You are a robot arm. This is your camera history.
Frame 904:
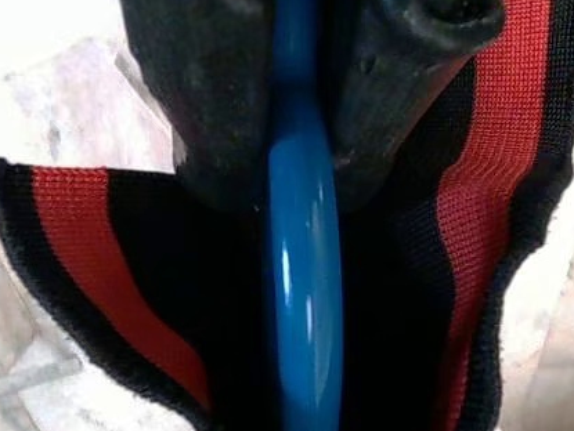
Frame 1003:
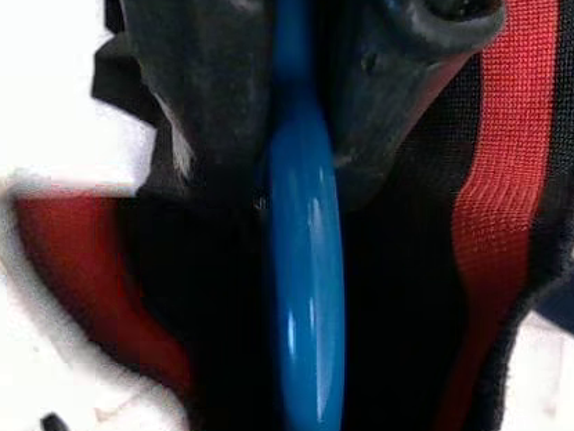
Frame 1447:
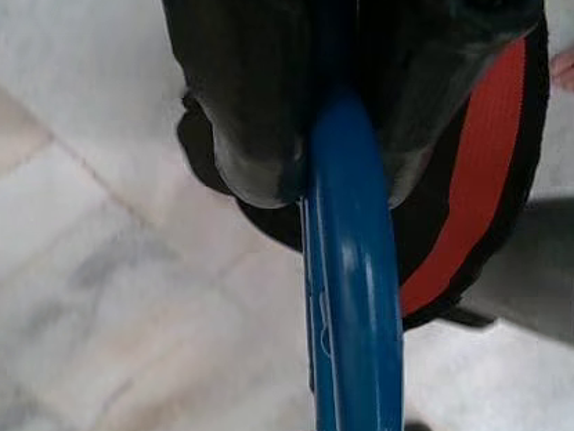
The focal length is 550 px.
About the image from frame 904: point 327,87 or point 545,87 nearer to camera Point 327,87
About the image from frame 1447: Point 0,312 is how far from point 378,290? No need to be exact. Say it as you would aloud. Eighty centimetres
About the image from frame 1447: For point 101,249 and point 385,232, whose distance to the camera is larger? Point 101,249
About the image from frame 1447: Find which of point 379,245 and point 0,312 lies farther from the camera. Point 0,312
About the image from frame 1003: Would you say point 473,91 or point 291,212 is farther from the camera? Point 473,91
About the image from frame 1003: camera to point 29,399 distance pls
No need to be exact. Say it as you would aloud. Seventy-four centimetres
